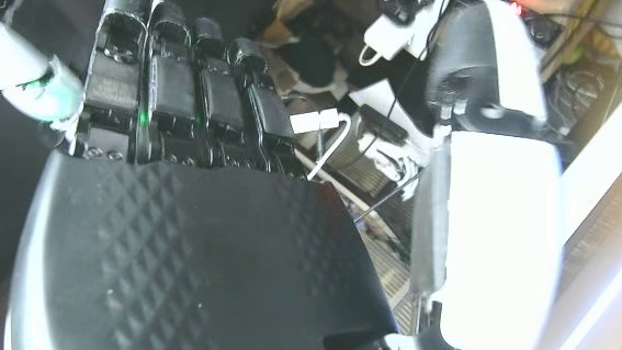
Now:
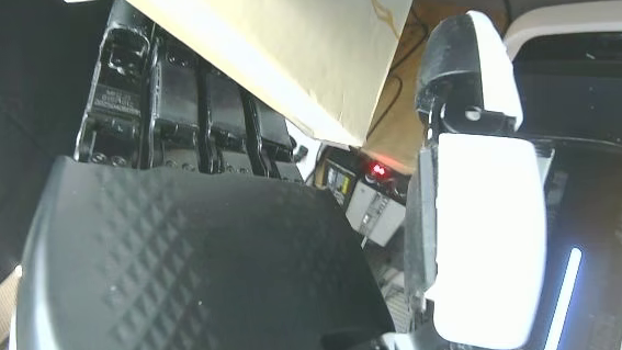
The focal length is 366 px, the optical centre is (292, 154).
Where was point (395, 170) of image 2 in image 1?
[533, 10]
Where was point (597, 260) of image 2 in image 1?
out of view
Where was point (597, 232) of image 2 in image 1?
out of view
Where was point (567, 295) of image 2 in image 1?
out of view
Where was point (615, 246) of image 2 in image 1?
out of view
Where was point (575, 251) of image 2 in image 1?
out of view
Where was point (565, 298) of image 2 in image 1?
out of view
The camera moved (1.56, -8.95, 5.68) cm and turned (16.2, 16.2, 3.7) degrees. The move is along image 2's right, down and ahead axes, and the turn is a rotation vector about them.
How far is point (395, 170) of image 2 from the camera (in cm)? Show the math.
Same point in image 1: (533, 10)
Lens distortion: too large to triangulate
Depth by eye ~ 59.4 cm
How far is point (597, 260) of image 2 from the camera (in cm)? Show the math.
Same point in image 1: out of view, so can't triangulate
Depth by eye ~ 51.6 cm
